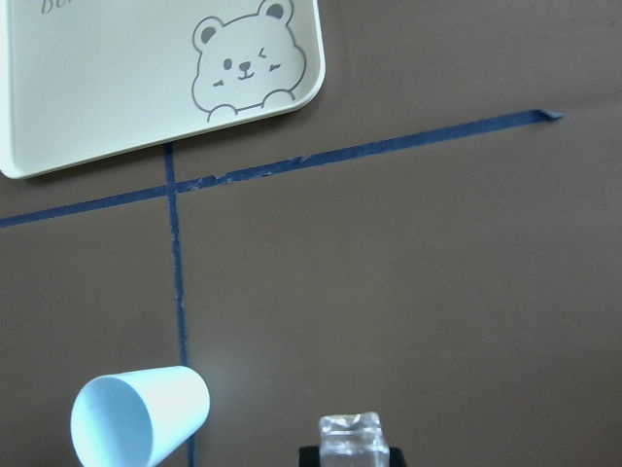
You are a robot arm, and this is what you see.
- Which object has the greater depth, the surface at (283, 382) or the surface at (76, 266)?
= surface at (76, 266)
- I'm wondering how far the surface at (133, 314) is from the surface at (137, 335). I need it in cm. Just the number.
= 1.9
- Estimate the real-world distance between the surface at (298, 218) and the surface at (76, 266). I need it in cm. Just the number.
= 24.5
